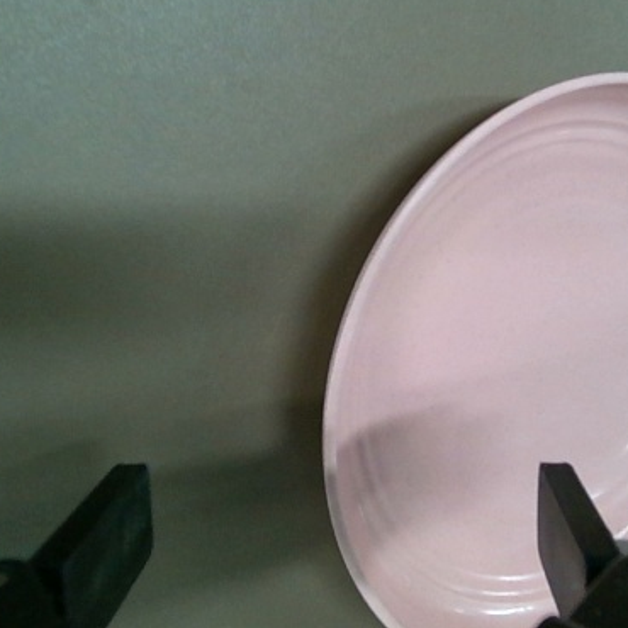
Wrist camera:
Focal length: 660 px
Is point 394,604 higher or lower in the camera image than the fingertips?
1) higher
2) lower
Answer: 2
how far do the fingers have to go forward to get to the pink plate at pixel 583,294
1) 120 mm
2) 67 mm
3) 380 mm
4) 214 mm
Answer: 2
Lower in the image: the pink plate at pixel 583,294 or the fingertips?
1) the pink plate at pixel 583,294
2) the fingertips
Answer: 2
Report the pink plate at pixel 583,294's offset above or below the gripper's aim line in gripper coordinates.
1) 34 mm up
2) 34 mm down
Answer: 1
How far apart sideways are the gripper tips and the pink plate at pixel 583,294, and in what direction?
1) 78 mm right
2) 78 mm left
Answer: 1
